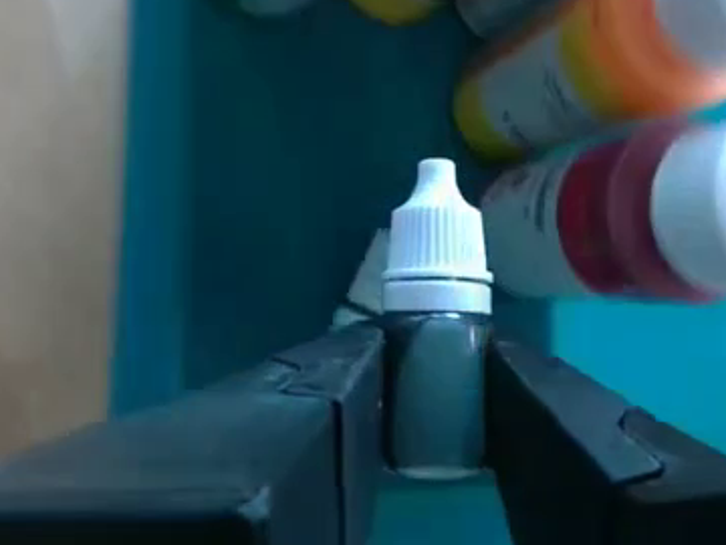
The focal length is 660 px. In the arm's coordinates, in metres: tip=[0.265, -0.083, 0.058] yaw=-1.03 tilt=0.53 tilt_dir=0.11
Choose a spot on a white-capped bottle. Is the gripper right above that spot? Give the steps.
White-capped bottle: pixel (436, 328)
Spot straight below the gripper: (441, 349)
Offset right in the picture ≈ -0.005 m
Offset up in the picture ≈ 0.004 m
Picture right, in the arm's axes = (cos(yaw), sin(yaw)) = (cos(-1.03), sin(-1.03)) = (0.515, -0.857)
Picture up, in the arm's axes = (-sin(yaw), cos(yaw)) = (0.857, 0.515)
Move = offset right * picture right + offset up * picture up = -0.005 * (0.515, -0.857) + 0.004 * (0.857, 0.515) = (0.001, 0.006) m
New position = tip + move = (0.265, -0.083) + (0.001, 0.006) = (0.266, -0.077) m
Length of the move = sqrt(0.001^2 + 0.006^2) = 0.006 m
Lined up (within 0.02 m)? 0.006 < 0.02, so yes
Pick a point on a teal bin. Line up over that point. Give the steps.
Teal bin: pixel (255, 176)
Spot straight below the gripper: (441, 349)
Offset right in the picture ≈ -0.028 m
Offset up in the picture ≈ 0.043 m
Picture right, in the arm's axes = (cos(yaw), sin(yaw)) = (cos(-1.03), sin(-1.03)) = (0.515, -0.857)
Picture up, in the arm's axes = (-sin(yaw), cos(yaw)) = (0.857, 0.515)
Move = offset right * picture right + offset up * picture up = -0.028 * (0.515, -0.857) + 0.043 * (0.857, 0.515) = (0.022, 0.046) m
New position = tip + move = (0.265, -0.083) + (0.022, 0.046) = (0.287, -0.037) m
Length of the move = sqrt(0.022^2 + 0.046^2) = 0.051 m
Lined up to begin with (within 0.02 m)? 0.051 >= 0.02, so no
